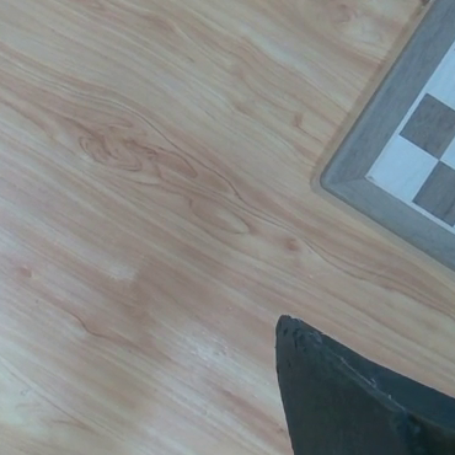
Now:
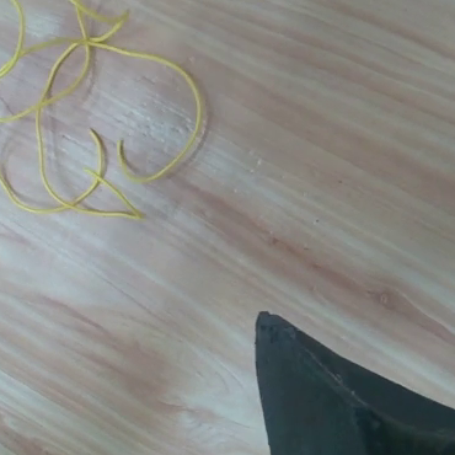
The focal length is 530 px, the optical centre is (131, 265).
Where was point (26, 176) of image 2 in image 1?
[94, 377]
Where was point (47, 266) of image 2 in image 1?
[104, 447]
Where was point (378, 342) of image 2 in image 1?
out of view
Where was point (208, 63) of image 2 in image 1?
[241, 311]
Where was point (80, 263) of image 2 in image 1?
[134, 445]
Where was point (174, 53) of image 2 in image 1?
[218, 302]
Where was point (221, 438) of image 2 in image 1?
out of view
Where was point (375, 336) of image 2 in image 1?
out of view
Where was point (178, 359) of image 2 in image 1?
out of view
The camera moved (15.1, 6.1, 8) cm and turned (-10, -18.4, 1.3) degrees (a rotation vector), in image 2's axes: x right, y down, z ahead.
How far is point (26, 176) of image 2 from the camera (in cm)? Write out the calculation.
Same point in image 1: (94, 377)
Lens distortion: small
With the camera's turn undone = (94, 377) rotated by (10, 18.4, -1.3) degrees = (268, 283)
Parallax in x = 268 − 26 = 242 px
Pixels from centre = 268 − 131 = 137 px
Depth = (focal length × move right − pixels from centre × move ahead) / parallax = (530 × 15.1 − 137 × 8) / 242 = (8003 − 1096) / 242 = 6907 / 242 = 28.5 cm
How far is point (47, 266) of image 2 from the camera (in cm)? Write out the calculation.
Same point in image 1: (104, 447)
Lens distortion: small
With the camera's turn undone = (104, 447) rotated by (10, 18.4, -1.3) degrees = (279, 351)
Parallax in x = 279 − 47 = 232 px
Pixels from centre = 279 − 131 = 148 px
Depth = (focal length × move right − pixels from centre × move ahead) / parallax = (530 × 15.1 − 148 × 8) / 232 = (8003 − 1184) / 232 = 6819 / 232 = 29.4 cm
